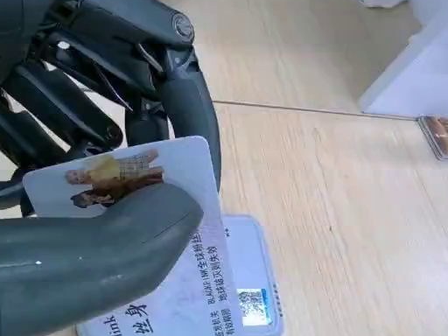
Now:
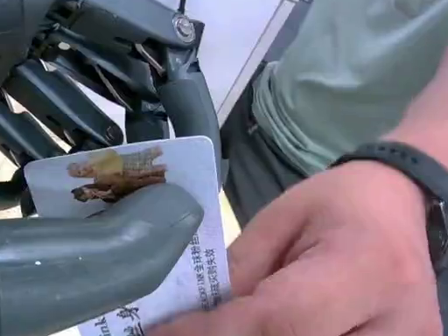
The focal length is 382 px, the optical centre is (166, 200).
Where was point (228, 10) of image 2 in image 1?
out of view
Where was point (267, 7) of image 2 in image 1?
out of view
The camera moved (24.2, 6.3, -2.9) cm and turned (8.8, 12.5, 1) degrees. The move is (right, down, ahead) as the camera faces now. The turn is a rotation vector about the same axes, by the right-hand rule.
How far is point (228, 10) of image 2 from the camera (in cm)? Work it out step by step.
In image 1: out of view, so can't triangulate
Depth by eye ≈ 40.0 cm
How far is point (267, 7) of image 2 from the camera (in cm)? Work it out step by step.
In image 1: out of view, so can't triangulate
Depth by eye ≈ 40.5 cm
